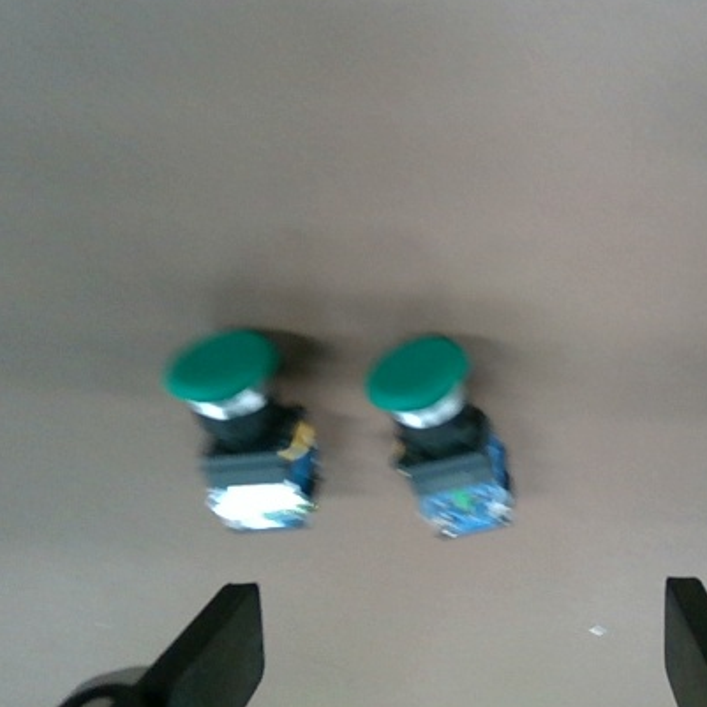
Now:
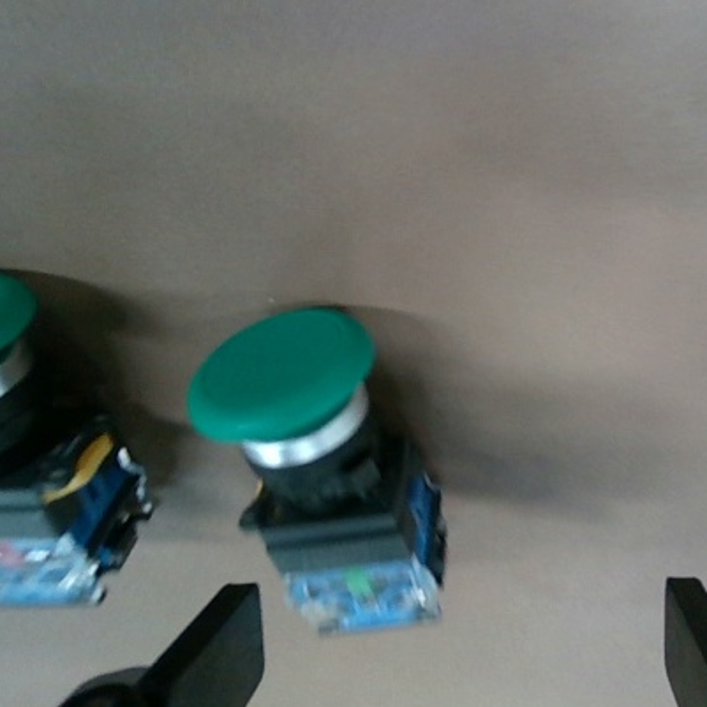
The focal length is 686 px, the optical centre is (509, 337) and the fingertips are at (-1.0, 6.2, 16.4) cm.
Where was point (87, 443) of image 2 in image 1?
[298, 426]
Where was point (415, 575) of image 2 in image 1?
[495, 493]
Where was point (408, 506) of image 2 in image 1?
[487, 451]
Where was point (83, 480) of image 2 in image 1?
[298, 448]
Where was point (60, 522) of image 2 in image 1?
[287, 474]
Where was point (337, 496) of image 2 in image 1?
[448, 443]
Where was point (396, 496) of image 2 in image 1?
[482, 443]
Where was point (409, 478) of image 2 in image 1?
[486, 434]
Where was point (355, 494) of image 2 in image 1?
[459, 440]
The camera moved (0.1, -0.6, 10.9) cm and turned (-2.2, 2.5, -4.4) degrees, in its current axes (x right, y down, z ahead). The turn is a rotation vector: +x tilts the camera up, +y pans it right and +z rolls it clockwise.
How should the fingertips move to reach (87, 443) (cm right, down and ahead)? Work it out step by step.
Match in image 1: (298, 426)
Lens distortion: small
Corrected for the turn = (298, 426) rotated by (2.2, -2.5, 4.4) degrees = (260, 383)
Shift in x = 260 − 87 = 173 px
Pixels from centre = 260 − 509 = -249 px
Depth = (focal length × move right − pixels from centre × move ahead) / shift = (686 × 0.1 − (-249) × 10.9) / 173 = (68.6 − (-2714.1)) / 173 = 2782.7 / 173 = 16.1 cm
Right of the camera = (x − centre x) × depth / focal length = (87 − 509) × 16.1 / 686 = -9.9 cm
Down from the camera = (y − centre y) × depth / focal length = (443 − 337) × 16.1 / 686 = 2.5 cm
Offset = (right, down, depth) − fingertips = (-9.9, 2.5, 16.1) − (-1.0, 6.2, 16.4) = (-8.9, -3.7, -0.3) cm
Between the fingers? no
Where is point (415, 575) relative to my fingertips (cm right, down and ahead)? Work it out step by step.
Match in image 1: (495, 493)
Lens distortion: small
Corrected for the turn = (495, 493) rotated by (2.2, -2.5, 4.4) degrees = (454, 463)
Shift in y = 463 − 575 = -112 px
Pixels from centre = 463 − 337 = 126 px
Depth = (focal length × move down − pixels from centre × move ahead) / shift = (686 × (-0.6) − 126 × 10.9) / (-112) = (-411.6 − 1373.4) / (-112) = -1785 / (-112) = 15.9 cm
Right of the camera = (x − centre x) × depth / focal length = (415 − 509) × 15.9 / 686 = -2.2 cm
Down from the camera = (y − centre y) × depth / focal length = (575 − 337) × 15.9 / 686 = 5.5 cm
Offset = (right, down, depth) − fingertips = (-2.2, 5.5, 15.9) − (-1.0, 6.2, 16.4) = (-1.2, -0.7, -0.5) cm
Between the fingers? yes
